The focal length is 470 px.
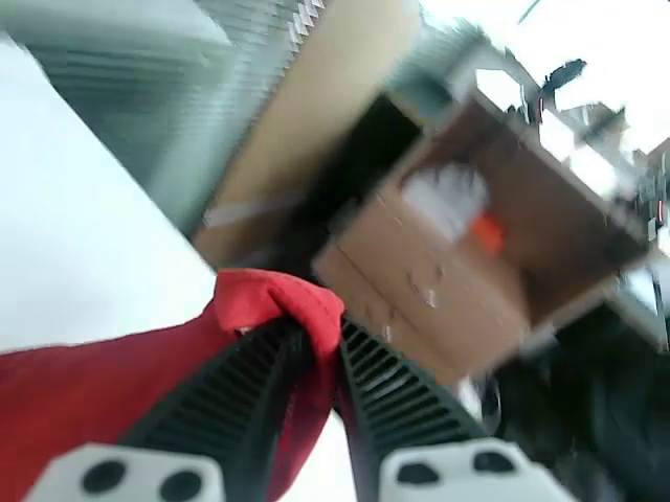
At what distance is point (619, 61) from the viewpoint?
6.437 ft

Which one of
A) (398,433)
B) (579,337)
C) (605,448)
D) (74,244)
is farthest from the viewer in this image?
(579,337)

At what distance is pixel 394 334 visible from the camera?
55.03 inches

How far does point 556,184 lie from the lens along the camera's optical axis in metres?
1.361

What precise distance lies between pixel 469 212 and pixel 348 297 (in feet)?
1.455

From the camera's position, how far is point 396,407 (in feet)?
0.300

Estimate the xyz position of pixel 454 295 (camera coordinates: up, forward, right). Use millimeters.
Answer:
(-118, 1260, 293)

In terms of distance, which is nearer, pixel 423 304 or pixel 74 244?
pixel 74 244

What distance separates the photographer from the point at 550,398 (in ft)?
5.584

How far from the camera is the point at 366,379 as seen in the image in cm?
10.0

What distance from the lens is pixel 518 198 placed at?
1435 millimetres

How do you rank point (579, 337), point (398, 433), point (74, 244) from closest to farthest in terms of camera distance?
point (398, 433)
point (74, 244)
point (579, 337)

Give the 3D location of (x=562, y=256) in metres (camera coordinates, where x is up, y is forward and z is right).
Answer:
(-0.016, 1.413, 0.649)

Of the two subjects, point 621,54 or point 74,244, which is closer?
point 74,244

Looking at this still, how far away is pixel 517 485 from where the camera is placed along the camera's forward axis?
2.74 inches

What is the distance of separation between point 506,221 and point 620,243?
0.335m

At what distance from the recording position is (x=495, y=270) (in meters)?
1.331

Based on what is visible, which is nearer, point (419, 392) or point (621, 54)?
point (419, 392)

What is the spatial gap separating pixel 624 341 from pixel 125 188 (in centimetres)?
163.6

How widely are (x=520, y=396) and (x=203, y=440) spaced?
1.927m

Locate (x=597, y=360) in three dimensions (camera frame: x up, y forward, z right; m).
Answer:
(-0.376, 1.634, 0.869)

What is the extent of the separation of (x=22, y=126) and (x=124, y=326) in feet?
0.875

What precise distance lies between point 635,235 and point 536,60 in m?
1.271
